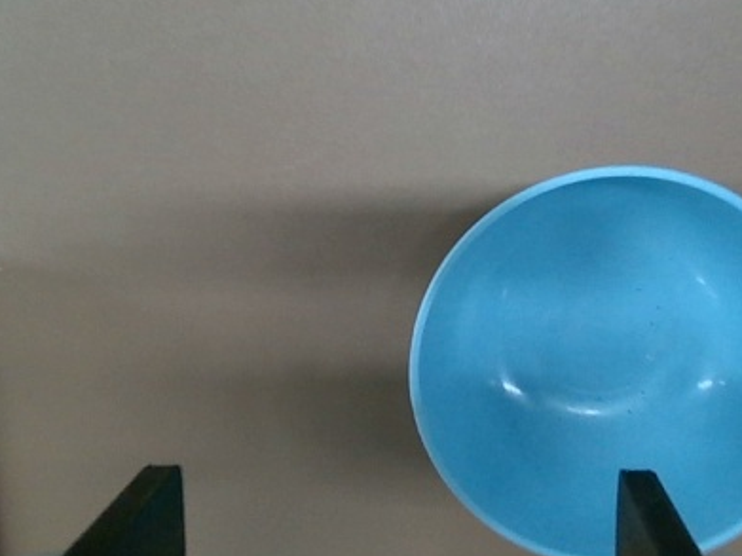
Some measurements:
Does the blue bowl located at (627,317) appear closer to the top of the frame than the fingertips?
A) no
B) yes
B
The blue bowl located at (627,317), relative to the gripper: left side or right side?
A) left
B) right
B
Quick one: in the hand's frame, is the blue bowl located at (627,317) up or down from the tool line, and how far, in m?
Up: 0.01 metres
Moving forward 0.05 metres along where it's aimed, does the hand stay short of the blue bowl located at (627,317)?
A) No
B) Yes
B
